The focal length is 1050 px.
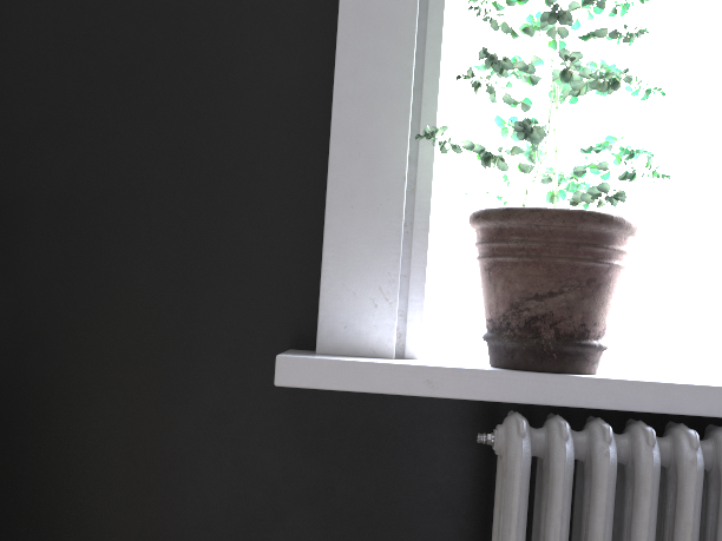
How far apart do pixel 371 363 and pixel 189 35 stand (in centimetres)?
94

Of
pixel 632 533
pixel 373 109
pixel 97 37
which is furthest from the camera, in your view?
pixel 97 37

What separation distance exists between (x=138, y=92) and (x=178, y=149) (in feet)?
0.55

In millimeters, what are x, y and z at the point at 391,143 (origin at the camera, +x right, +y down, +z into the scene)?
(67, -286, 2380)

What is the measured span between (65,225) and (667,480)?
151 centimetres

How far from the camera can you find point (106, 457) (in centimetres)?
250

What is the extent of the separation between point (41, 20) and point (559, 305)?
1.41 meters

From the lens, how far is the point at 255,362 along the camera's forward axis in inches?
98.7

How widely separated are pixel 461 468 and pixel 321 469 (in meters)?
0.34

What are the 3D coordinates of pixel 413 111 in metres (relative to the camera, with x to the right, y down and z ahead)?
(0.12, -0.36, 2.43)

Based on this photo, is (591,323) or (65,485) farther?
(65,485)

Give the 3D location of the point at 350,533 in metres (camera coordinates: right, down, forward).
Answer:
(-0.02, 0.63, 2.49)

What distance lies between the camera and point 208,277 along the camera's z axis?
2.52 meters

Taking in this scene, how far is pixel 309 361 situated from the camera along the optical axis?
2208 mm

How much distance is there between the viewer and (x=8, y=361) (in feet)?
8.26

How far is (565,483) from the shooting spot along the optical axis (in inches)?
82.6

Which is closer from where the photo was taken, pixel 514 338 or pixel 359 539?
pixel 514 338

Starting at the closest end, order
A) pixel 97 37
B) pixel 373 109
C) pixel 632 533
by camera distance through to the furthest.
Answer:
pixel 632 533, pixel 373 109, pixel 97 37

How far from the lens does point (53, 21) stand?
2546 mm

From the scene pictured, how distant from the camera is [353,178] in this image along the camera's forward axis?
238cm

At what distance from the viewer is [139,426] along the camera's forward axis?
2506 millimetres

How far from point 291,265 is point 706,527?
1099mm

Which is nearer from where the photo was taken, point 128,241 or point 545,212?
point 545,212
